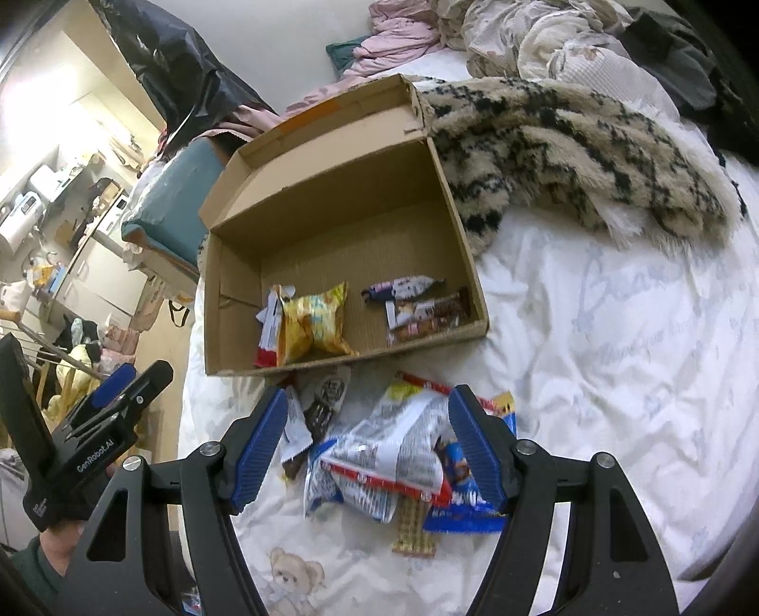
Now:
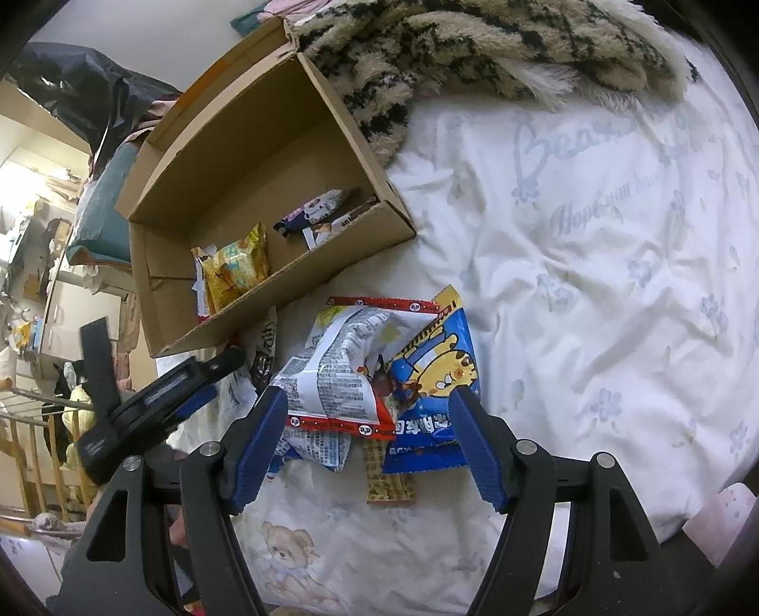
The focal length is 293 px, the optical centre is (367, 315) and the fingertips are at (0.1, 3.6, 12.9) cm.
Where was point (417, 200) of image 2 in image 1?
[492, 306]
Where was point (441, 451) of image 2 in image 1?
[476, 519]
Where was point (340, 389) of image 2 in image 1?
[417, 463]
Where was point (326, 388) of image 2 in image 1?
[405, 459]
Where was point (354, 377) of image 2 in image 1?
[432, 455]
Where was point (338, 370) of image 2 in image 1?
[421, 447]
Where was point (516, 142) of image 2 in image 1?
[585, 275]
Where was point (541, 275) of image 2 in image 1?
[578, 395]
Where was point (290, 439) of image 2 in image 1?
[344, 487]
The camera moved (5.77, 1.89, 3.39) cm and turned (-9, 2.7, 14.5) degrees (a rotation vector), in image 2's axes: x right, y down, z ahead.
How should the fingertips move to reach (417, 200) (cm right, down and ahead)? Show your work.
Same point in image 1: (492, 306)
Lens distortion: too large to triangulate
Depth by eye ≈ 23.8 cm
Right of the camera ≈ 4.3 cm
Down from the camera ≈ -10.0 cm
From the fingertips = (right, down, depth) - fingertips = (4.3, -10.0, 23.8) - (0.1, 3.6, 12.9) = (4.2, -13.6, 10.9) cm
Between the fingers? no
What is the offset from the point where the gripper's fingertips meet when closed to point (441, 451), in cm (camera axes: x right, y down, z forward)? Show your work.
Same point in image 1: (476, 519)
Lens distortion: too large to triangulate
Depth by eye ≈ 14.7 cm
Right of the camera ≈ 4.1 cm
Down from the camera ≈ 7.6 cm
From the fingertips = (right, down, depth) - fingertips = (4.1, 7.6, 14.7) - (0.1, 3.6, 12.9) = (4.0, 4.0, 1.8) cm
Between the fingers? no
